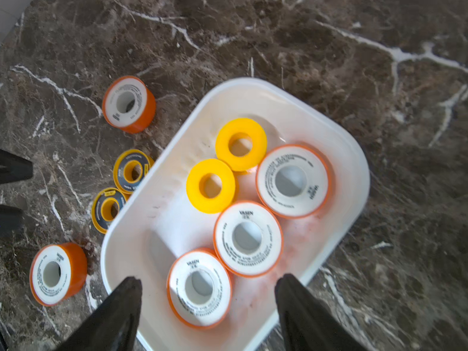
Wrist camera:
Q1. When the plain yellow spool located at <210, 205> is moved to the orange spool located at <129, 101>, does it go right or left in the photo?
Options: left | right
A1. left

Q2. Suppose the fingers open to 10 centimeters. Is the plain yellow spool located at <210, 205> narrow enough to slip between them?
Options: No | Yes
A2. Yes

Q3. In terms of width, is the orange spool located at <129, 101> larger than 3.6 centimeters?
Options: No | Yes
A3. Yes

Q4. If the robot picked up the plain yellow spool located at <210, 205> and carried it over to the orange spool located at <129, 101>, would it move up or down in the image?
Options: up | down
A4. up

